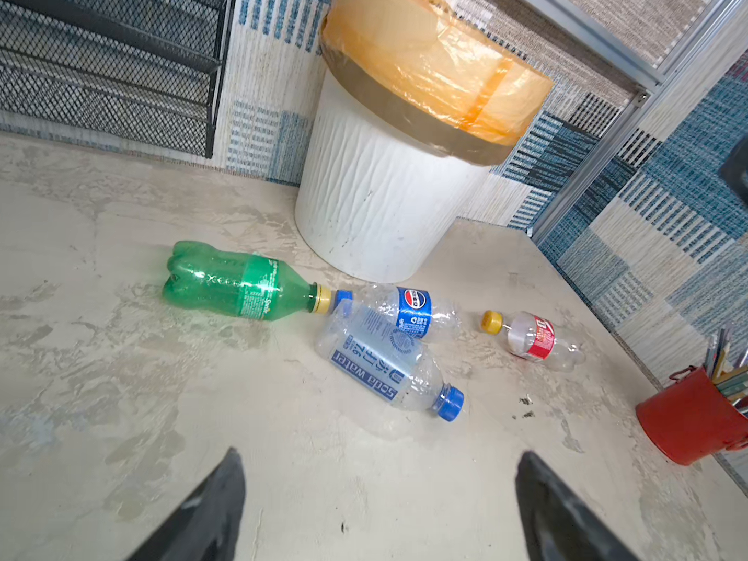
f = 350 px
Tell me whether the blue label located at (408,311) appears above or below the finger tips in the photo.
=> Above.
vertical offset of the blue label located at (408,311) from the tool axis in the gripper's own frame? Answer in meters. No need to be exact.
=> 0.14 m down.
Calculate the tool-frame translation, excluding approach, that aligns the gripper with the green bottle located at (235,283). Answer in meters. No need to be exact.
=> 0.13 m to the left / 0.08 m down.
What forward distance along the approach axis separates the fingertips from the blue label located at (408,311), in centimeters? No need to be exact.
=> 28 cm.
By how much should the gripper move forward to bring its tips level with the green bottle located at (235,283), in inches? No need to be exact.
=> 9 in.
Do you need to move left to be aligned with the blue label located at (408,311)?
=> No.
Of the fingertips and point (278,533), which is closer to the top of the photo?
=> The fingertips.
